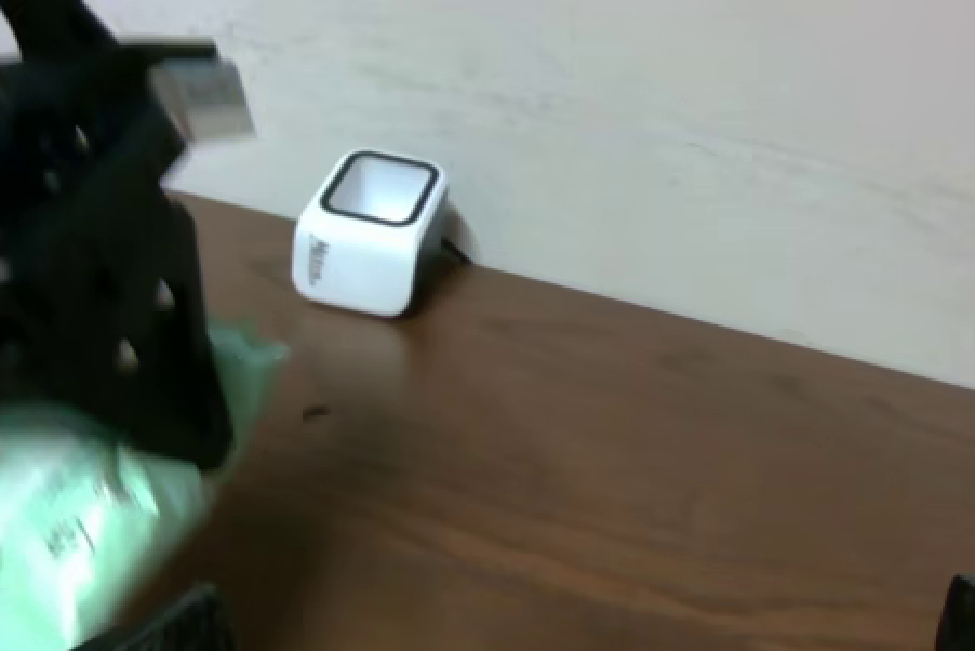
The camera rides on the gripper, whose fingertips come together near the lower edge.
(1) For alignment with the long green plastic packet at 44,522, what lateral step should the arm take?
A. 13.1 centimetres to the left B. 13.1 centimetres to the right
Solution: A
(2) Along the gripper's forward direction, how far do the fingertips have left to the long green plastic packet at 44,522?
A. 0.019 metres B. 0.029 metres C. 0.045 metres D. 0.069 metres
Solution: D
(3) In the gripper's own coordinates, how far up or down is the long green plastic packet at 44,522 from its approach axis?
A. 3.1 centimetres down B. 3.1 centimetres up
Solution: A
